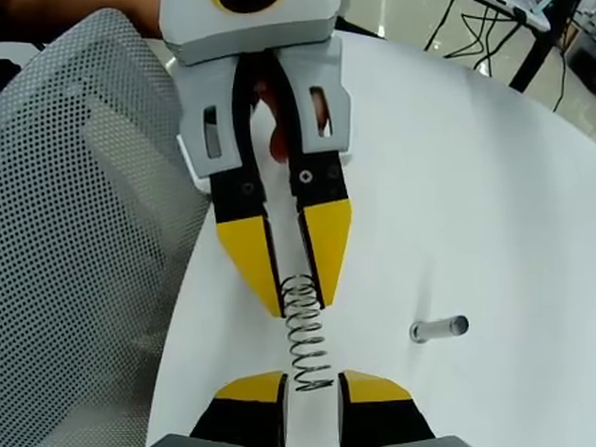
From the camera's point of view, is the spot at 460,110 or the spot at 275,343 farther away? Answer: the spot at 460,110
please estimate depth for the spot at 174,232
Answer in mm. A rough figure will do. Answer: 253 mm
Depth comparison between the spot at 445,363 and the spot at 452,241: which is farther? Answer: the spot at 452,241
